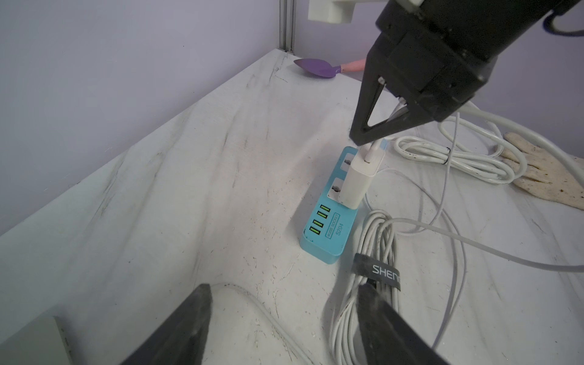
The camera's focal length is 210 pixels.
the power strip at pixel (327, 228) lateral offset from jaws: 46 millimeters to the right.
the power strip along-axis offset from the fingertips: 130 millimeters.
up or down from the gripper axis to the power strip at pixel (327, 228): Down.
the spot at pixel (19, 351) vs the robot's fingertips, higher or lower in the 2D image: Lower.
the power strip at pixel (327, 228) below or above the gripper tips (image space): Above.
